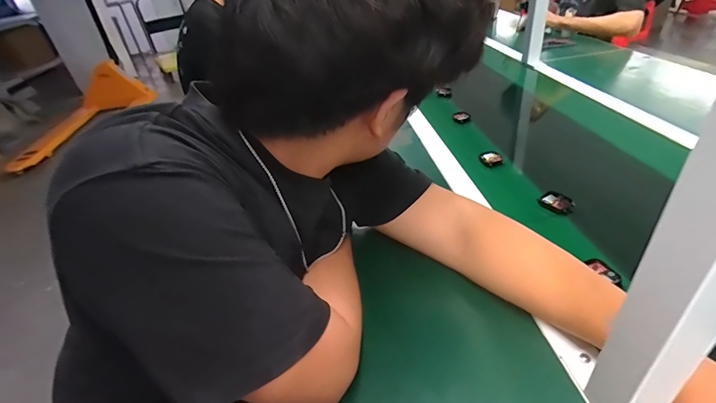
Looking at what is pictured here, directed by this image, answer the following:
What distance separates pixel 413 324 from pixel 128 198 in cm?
49.2

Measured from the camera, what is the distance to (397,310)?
627 mm

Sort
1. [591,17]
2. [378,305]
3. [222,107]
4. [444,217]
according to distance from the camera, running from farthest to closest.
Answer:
[591,17] > [378,305] > [444,217] > [222,107]

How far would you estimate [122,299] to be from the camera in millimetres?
283

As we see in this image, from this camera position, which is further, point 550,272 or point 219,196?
point 550,272

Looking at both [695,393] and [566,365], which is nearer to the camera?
[695,393]

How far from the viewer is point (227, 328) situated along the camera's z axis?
0.287 meters

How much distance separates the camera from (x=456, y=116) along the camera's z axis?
86.1cm

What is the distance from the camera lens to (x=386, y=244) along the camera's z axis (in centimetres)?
60.2

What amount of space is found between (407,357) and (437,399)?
0.258 ft

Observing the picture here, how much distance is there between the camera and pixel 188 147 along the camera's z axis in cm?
28.3

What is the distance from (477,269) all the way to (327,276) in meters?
0.192

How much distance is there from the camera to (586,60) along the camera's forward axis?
1.182 metres

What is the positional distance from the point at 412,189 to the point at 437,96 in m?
0.544

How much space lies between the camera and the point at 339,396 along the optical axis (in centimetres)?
36.4

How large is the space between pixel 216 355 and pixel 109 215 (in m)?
0.131

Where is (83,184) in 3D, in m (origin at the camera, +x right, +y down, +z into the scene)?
(-0.184, -0.011, 0.248)

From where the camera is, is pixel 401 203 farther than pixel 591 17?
No

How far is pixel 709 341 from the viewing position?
0.248 m

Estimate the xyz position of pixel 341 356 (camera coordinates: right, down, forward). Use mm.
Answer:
(-15, 147, 351)

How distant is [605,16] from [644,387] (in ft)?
4.683

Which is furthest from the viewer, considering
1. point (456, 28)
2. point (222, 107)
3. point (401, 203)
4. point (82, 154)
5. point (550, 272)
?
point (401, 203)

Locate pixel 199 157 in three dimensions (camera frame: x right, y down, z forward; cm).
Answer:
(-12.3, -3.4, 28.7)
